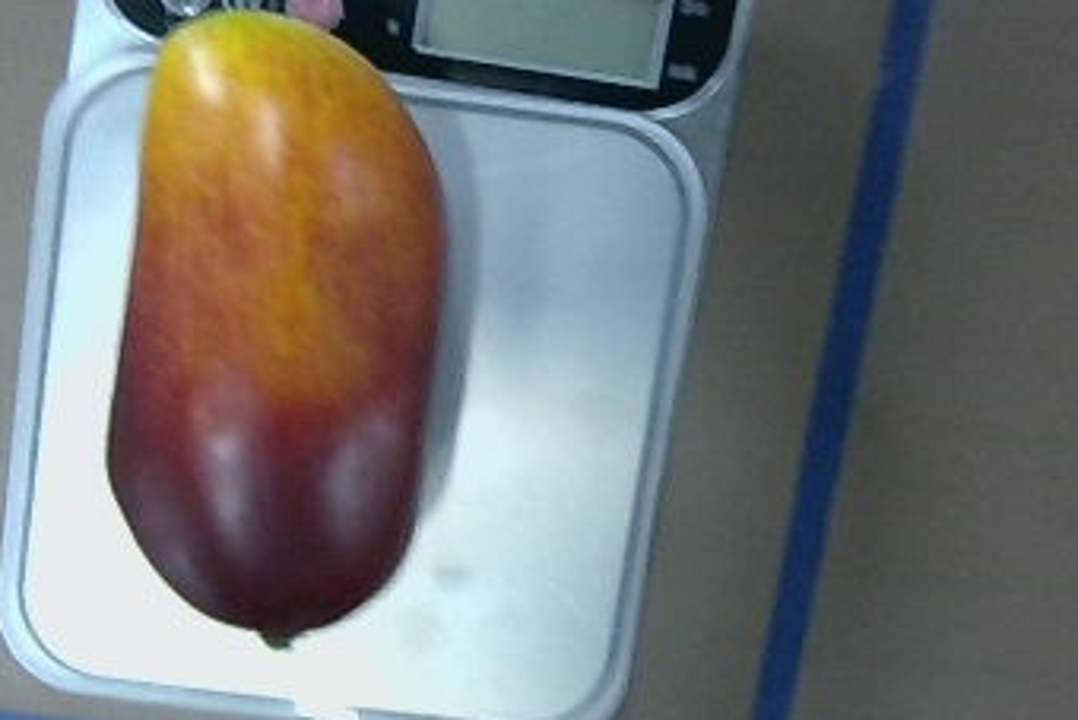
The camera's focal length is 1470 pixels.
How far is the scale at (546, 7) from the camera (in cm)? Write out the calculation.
Physical span ≈ 14.2 cm
Opposite edges: (34, 231), (686, 333)
Span in pixels = √((686 − 34)² + (333 − 231)²) = 660 px
Distance from the camera = focal length × physical span ÷ span in pixels = 1470 × 14.2 ÷ 660 = 31.6 cm
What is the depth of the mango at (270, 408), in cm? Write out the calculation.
Physical span ≈ 10.8 cm
Opposite edges: (245, 625), (314, 30)
Span in pixels = √((314 − 245)² + (625 − 30)²) = 599 px
Distance from the camera = focal length × physical span ÷ span in pixels = 1470 × 10.8 ÷ 599 = 26.5 cm
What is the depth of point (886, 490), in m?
0.361
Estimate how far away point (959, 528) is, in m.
0.363
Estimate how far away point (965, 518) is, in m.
0.363
